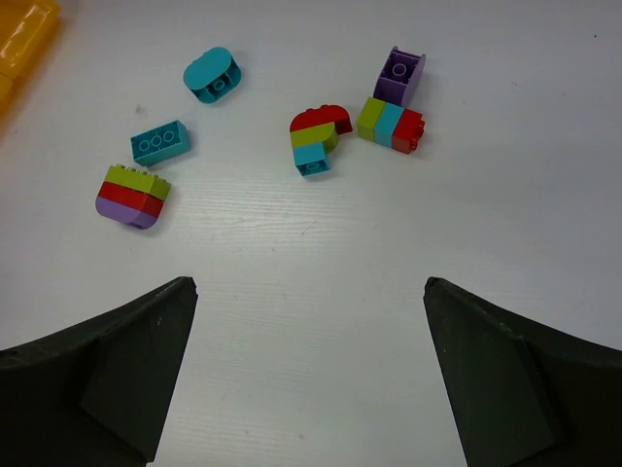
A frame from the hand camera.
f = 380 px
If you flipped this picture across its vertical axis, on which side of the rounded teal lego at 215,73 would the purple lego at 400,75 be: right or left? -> Left
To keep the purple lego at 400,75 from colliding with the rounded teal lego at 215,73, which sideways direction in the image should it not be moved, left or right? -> Left
